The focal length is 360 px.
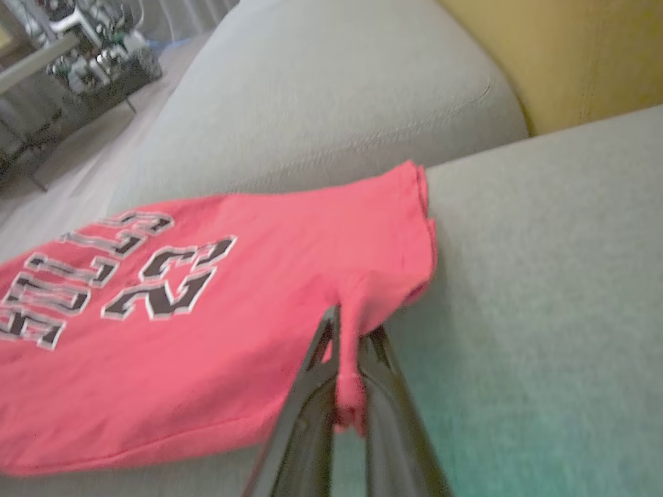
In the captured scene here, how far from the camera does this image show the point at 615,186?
17.8 centimetres

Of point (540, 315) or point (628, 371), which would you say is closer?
point (628, 371)

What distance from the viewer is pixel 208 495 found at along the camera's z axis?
0.439 ft

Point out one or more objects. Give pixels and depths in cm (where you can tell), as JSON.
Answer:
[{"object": "cluttered metal rack", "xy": [87, 56], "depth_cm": 244.0}, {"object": "garment", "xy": [380, 284]}]

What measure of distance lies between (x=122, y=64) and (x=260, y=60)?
2502 millimetres

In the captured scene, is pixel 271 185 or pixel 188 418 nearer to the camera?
pixel 188 418

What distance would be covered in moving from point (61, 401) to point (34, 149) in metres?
3.095

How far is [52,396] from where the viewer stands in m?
0.181

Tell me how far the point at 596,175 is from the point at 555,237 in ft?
0.179

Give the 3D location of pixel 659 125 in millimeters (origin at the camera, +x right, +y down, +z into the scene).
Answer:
(188, -71, 202)

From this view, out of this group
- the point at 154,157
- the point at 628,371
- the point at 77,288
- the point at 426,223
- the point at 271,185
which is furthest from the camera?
the point at 154,157

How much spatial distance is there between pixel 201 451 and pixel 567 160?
0.787 ft

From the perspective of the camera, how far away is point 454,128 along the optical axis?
381 mm

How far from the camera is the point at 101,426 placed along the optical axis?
0.157 meters

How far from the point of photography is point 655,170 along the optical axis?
17.6cm

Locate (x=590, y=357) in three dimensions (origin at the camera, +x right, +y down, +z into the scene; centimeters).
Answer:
(9.2, 3.9, 12.1)

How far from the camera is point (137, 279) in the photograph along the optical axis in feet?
0.778

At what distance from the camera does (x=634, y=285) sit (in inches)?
5.31
